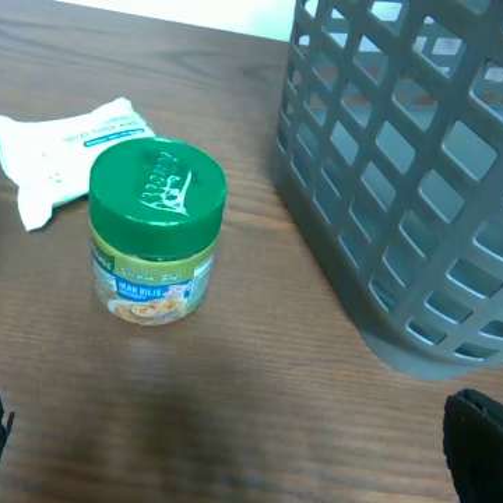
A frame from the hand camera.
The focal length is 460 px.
I'm wondering how far the green-lidded jar at pixel <157, 179> is from the white packet at pixel <48, 151>. In inches, please. Number only.
Answer: 4.4
How long is it, the green-lidded jar (inches)? Number only.
Answer: 3.9
Give your best guess for how wide the green-lidded jar is. In inches, please. Number only.
Answer: 2.3
